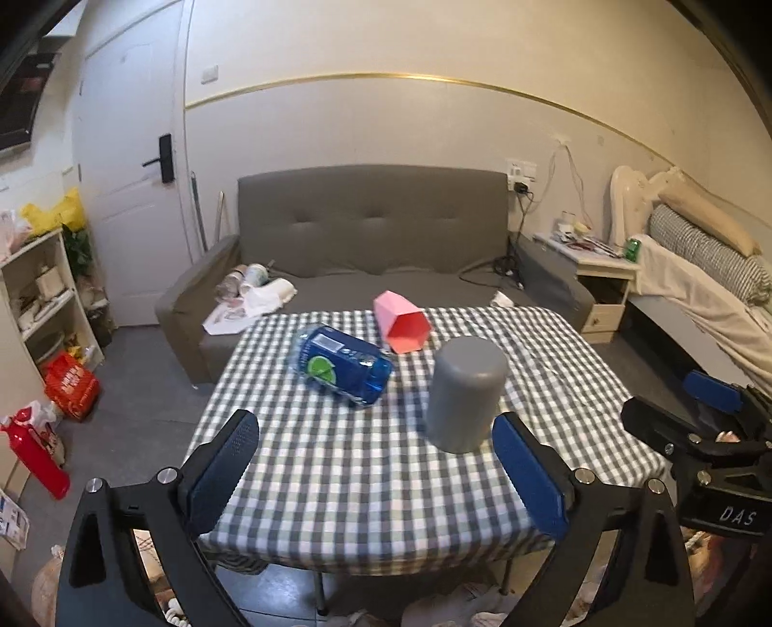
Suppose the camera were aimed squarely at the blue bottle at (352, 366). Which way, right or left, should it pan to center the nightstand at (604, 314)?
right

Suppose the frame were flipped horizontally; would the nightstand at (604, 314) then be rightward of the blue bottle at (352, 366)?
no

